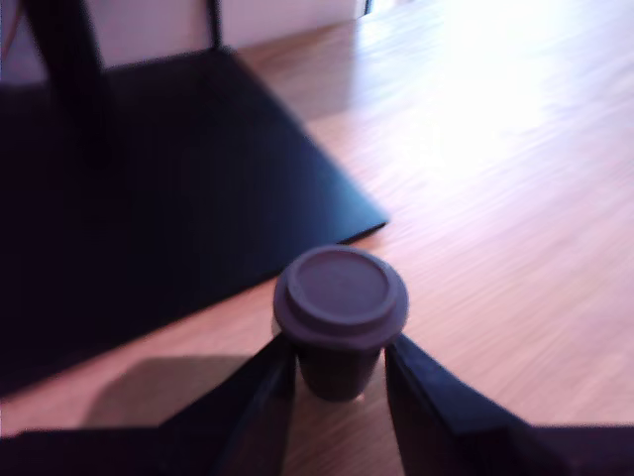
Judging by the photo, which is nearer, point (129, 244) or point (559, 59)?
point (129, 244)

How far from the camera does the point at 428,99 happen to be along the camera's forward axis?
0.283 meters

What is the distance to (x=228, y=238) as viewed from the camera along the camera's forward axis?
185 millimetres

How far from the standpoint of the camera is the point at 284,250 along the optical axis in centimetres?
18.3

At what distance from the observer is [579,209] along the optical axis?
218 millimetres

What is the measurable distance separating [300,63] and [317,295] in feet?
0.807

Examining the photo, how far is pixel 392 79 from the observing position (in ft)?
0.976

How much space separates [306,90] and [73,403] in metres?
0.213

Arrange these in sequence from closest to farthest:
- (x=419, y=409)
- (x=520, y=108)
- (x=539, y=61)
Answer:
(x=419, y=409) < (x=520, y=108) < (x=539, y=61)

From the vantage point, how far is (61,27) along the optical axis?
0.188 metres

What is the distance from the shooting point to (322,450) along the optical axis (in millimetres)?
137

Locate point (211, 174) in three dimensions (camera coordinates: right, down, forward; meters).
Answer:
(-0.049, -0.030, 0.212)

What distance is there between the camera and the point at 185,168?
214 mm

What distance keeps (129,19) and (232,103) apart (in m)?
0.081

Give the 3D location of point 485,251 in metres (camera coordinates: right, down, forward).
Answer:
(0.074, 0.006, 0.197)

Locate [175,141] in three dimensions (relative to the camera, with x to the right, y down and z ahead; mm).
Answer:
(-71, -49, 228)

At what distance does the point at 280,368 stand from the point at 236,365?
0.052 metres

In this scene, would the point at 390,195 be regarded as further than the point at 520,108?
No

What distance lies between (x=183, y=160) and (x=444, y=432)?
0.178 metres

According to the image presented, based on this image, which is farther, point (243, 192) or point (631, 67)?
point (631, 67)

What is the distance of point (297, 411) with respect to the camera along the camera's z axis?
0.475 feet

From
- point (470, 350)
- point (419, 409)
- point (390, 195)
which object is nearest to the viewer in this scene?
point (419, 409)

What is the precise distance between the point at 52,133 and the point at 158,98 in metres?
0.057
